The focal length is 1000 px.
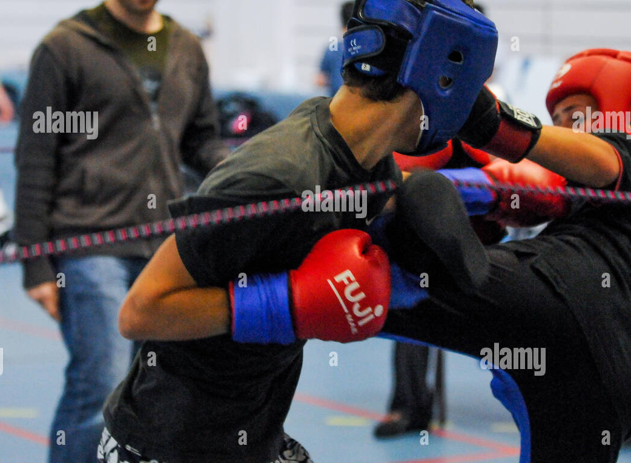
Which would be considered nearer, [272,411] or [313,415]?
[272,411]

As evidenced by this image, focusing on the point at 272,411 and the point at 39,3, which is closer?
the point at 272,411

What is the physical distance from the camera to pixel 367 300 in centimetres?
176

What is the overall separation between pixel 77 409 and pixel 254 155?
158 cm

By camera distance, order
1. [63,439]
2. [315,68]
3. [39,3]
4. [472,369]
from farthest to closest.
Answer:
[39,3] > [315,68] > [472,369] > [63,439]

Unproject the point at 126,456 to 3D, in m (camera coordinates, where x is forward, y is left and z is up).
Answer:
(2.04, 0.38, -0.46)

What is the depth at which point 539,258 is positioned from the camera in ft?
7.08

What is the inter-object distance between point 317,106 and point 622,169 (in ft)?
2.41

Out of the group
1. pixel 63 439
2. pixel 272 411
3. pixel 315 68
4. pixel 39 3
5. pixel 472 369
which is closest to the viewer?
pixel 272 411

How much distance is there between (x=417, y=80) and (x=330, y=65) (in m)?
5.76

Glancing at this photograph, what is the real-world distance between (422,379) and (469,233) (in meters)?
2.89

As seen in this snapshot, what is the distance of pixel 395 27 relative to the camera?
180cm

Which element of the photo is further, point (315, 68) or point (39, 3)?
point (39, 3)

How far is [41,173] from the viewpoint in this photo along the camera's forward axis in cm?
313

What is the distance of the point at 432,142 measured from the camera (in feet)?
6.30

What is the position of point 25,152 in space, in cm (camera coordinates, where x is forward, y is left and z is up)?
(314, 90, 25)

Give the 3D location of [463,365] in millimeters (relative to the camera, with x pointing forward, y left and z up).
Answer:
(5798, -860, -776)

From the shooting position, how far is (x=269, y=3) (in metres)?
12.0

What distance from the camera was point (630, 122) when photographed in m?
2.39

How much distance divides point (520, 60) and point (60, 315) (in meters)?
4.11

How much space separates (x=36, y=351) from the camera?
232 inches

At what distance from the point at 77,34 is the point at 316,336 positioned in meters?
1.81

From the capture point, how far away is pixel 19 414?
471 centimetres
